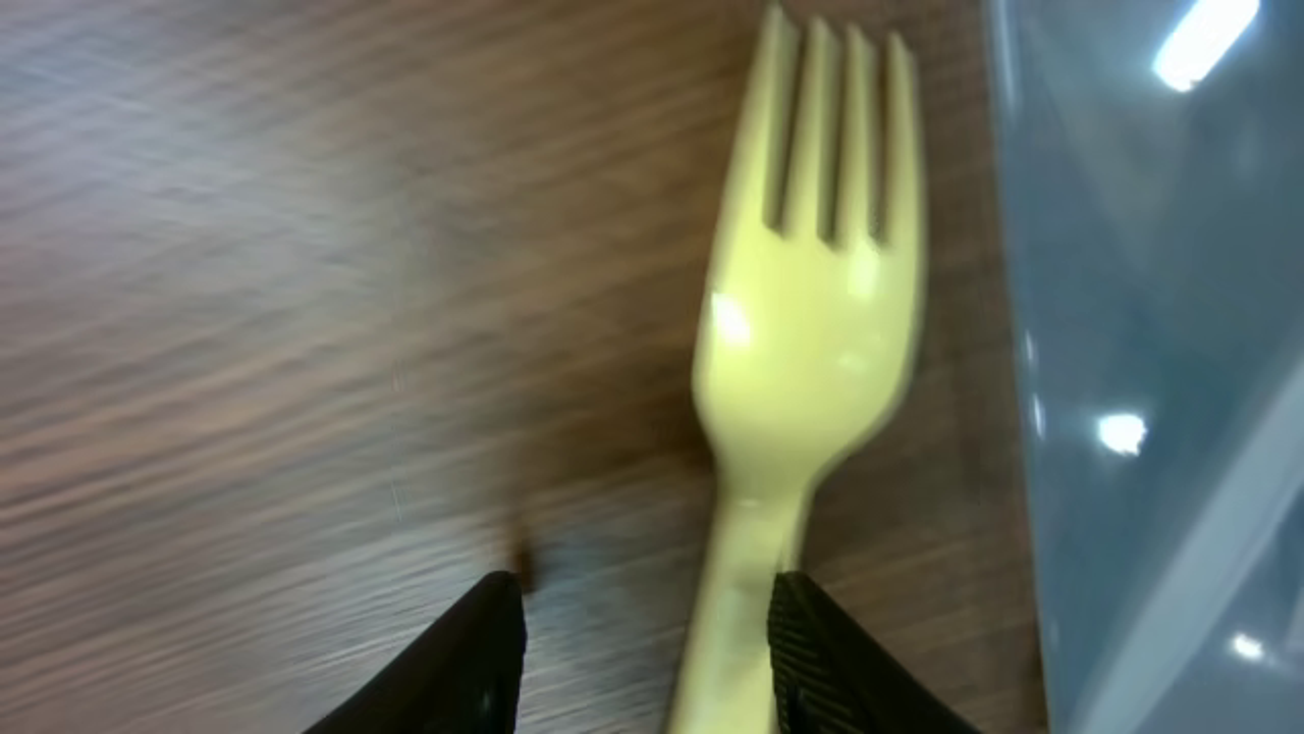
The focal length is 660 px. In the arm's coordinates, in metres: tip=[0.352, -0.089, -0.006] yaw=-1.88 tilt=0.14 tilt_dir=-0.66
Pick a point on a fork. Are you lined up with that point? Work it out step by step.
Fork: pixel (811, 306)
Where the gripper would land: (644, 578)
Offset right in the picture ≈ 0.019 m
Offset up in the picture ≈ 0.045 m
Picture right, in the arm's axes = (cos(yaw), sin(yaw)) = (cos(-1.88), sin(-1.88)) = (-0.304, -0.953)
Picture up, in the arm's axes = (-sin(yaw), cos(yaw)) = (0.953, -0.304)
Move = offset right × picture right + offset up × picture up = 0.019 × (-0.304, -0.953) + 0.045 × (0.953, -0.304) = (0.037, -0.032) m
Target = tip + move = (0.352, -0.089) + (0.037, -0.032) = (0.389, -0.121) m
Length of the move = √(0.037² + (-0.032)²) = 0.049 m
Lined up (within 0.02 m)? 0.049 ≥ 0.02, so no
